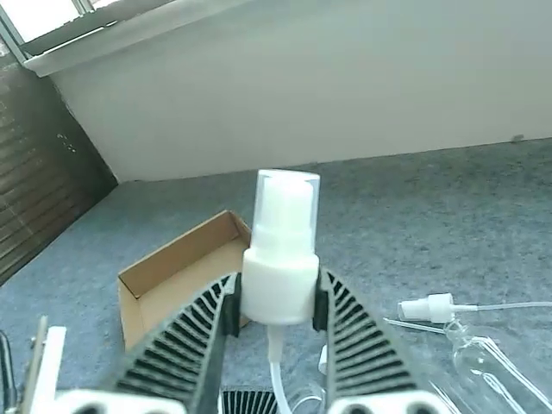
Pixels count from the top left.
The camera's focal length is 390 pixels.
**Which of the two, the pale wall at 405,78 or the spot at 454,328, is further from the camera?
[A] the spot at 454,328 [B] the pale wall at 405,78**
[B]

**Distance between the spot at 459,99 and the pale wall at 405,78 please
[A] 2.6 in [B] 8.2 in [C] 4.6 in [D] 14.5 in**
[A]

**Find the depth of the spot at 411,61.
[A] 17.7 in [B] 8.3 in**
[A]

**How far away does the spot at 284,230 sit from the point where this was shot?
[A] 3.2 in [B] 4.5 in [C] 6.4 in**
[B]

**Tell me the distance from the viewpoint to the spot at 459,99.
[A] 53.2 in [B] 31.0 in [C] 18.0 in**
[C]

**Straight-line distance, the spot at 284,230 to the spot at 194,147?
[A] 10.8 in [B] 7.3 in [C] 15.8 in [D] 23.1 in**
[D]

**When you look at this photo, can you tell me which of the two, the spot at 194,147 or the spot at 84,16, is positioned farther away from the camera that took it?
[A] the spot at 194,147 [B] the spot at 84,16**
[A]

